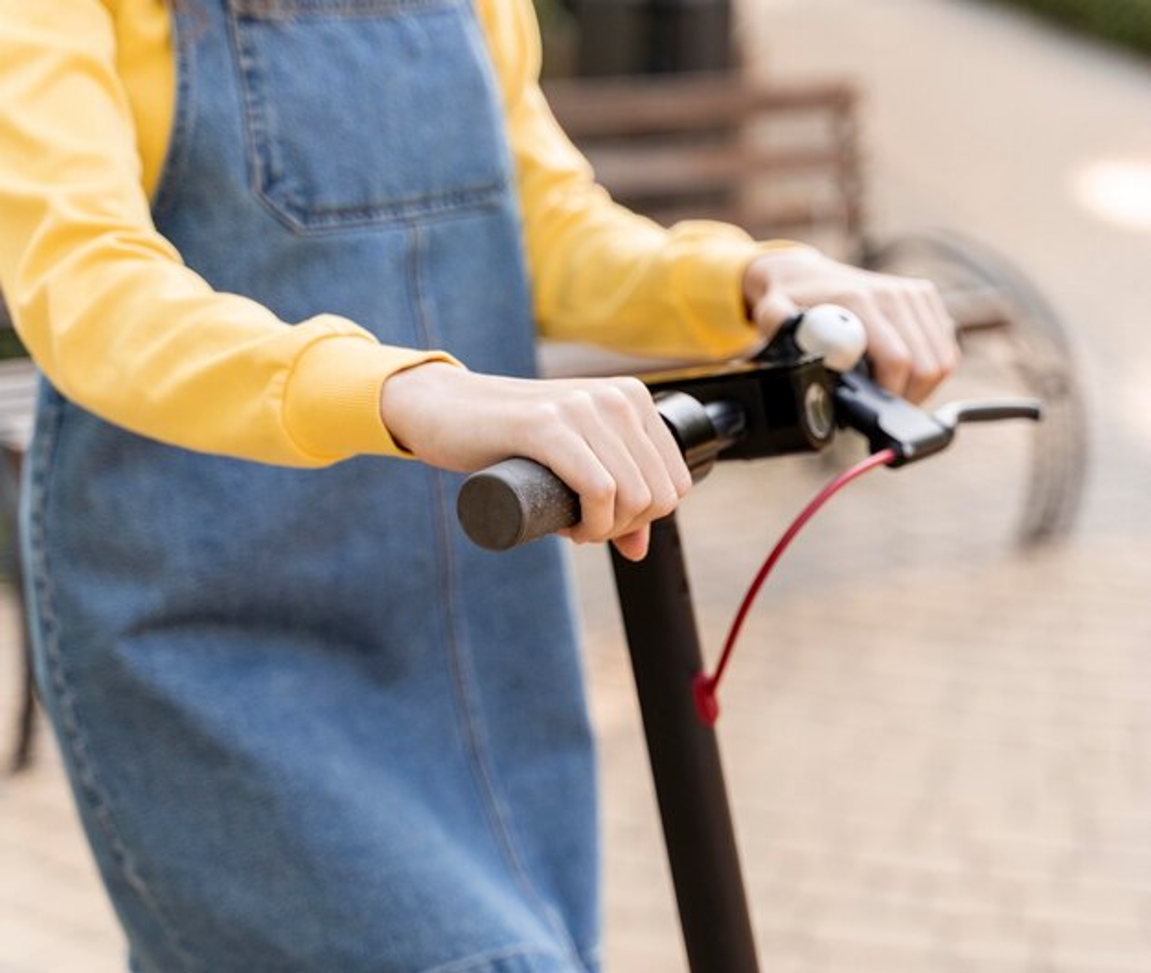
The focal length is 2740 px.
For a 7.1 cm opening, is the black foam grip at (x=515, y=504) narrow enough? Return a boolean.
True
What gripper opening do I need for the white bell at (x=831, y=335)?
3 cm.
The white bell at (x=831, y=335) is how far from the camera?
117 cm.
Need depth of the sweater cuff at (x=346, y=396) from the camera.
107 cm.
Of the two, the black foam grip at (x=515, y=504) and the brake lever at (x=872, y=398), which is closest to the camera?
The black foam grip.
